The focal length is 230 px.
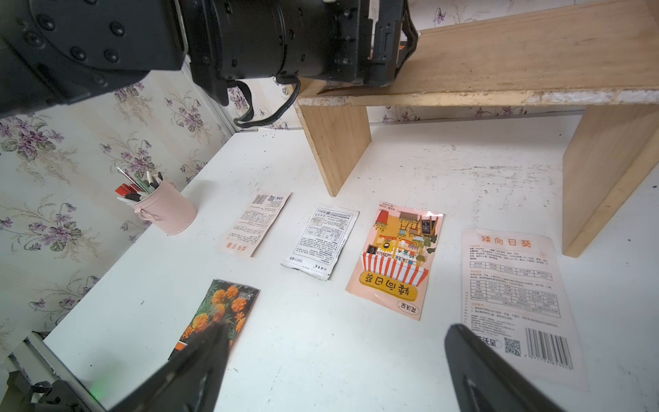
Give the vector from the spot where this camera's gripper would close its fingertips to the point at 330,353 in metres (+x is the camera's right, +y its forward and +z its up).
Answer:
(-0.002, 0.222, -0.140)

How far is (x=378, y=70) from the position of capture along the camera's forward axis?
225 millimetres

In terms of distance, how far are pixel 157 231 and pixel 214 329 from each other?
67.3 centimetres

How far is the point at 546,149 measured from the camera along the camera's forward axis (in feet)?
1.395

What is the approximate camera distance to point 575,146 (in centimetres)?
35.8

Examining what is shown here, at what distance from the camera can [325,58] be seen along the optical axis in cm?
21.6

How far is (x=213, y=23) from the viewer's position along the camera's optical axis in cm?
14.3

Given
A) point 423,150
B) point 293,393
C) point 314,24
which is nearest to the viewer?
point 314,24

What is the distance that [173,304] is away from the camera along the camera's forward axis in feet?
1.474

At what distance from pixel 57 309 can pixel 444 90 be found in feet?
2.950

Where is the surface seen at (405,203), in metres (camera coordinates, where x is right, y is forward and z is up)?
(0.141, 0.443, 0.002)

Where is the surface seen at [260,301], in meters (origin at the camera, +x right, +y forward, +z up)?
(-0.123, 0.399, -0.157)

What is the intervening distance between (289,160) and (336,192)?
0.214 meters

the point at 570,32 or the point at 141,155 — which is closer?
the point at 570,32

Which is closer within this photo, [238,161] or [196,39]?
[196,39]

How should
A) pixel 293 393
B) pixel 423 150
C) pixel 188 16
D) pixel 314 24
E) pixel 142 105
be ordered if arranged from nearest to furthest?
pixel 188 16
pixel 314 24
pixel 293 393
pixel 423 150
pixel 142 105

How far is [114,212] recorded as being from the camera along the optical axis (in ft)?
2.060

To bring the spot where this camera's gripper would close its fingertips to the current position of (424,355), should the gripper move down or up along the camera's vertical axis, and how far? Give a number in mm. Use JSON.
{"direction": "down", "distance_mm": 123}

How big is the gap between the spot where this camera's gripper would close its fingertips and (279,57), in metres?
0.186

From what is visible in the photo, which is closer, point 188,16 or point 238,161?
point 188,16

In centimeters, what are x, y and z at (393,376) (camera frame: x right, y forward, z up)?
(7.5, 28.2, -19.5)

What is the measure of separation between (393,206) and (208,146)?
0.734m

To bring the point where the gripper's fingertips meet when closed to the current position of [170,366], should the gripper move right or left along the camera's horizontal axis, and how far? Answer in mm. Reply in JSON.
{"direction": "left", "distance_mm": 51}

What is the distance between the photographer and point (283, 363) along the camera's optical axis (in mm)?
326

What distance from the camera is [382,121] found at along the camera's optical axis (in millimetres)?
672

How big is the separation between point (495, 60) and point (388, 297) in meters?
0.304

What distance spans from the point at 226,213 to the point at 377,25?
0.509 meters
